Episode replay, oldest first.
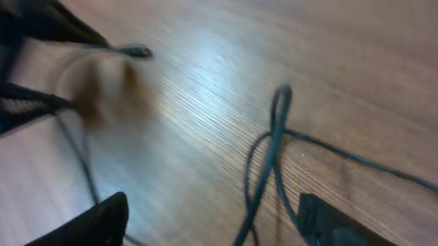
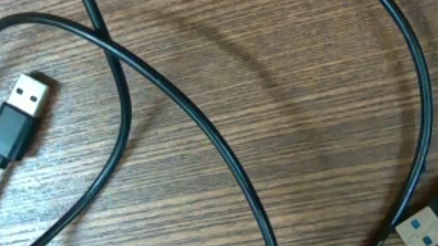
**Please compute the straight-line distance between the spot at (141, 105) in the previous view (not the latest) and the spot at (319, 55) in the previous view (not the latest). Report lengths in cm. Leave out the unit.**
17.1

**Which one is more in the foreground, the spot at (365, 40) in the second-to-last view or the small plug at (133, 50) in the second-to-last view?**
spot at (365, 40) in the second-to-last view

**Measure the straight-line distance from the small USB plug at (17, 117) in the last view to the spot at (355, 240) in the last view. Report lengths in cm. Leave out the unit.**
12.6

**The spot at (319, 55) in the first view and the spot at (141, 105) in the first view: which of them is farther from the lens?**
spot at (141, 105) in the first view

